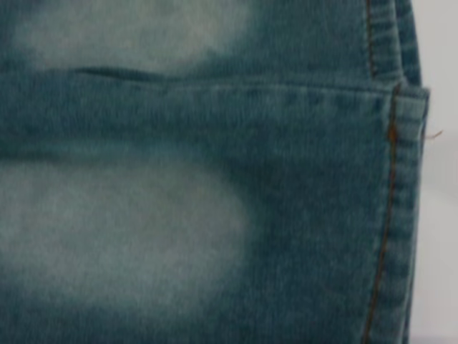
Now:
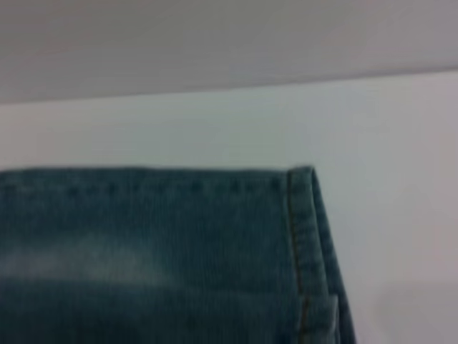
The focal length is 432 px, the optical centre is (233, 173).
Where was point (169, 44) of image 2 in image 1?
out of view
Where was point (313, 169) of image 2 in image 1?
out of view
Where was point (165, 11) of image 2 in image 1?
out of view
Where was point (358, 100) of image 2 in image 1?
out of view
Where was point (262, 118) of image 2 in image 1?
out of view
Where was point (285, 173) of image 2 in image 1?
out of view
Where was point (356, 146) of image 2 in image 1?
out of view
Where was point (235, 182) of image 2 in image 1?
out of view
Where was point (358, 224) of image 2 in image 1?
out of view
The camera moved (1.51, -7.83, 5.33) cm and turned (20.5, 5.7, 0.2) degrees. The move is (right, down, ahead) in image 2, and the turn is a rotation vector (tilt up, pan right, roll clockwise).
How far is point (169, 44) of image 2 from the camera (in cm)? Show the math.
Same point in image 1: out of view, so can't triangulate
Depth by eye ≈ 37.5 cm
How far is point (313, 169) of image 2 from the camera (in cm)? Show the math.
Same point in image 1: out of view, so can't triangulate
Depth by eye ≈ 34.3 cm
